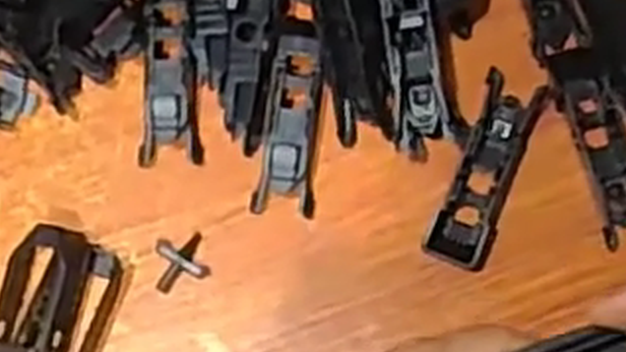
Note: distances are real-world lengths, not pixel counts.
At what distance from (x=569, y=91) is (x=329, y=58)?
0.083 m

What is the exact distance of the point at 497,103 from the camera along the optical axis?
38.2cm

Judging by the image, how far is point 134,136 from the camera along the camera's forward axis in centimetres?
39.5

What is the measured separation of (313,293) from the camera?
0.376m

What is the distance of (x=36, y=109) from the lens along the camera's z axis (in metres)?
0.399

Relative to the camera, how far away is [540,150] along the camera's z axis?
381mm

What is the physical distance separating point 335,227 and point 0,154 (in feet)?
0.381

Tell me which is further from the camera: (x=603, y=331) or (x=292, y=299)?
(x=292, y=299)

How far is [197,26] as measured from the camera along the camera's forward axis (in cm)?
38.7

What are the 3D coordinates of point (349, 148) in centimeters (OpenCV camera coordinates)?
(1.2, -0.9, 38.7)

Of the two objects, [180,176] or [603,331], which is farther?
[180,176]

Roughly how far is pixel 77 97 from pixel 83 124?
1.0 centimetres

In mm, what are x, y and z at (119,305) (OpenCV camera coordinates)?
(-63, 43, 379)

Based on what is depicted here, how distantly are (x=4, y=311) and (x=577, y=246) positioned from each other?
18.7cm

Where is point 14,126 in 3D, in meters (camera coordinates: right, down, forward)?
(-0.101, -0.017, 0.398)

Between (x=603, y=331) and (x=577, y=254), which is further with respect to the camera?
(x=577, y=254)

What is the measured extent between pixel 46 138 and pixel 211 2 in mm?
73

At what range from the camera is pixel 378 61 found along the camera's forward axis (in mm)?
373

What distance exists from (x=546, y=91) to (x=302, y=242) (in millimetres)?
97

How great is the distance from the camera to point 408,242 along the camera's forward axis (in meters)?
0.375

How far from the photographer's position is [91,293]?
0.377 m
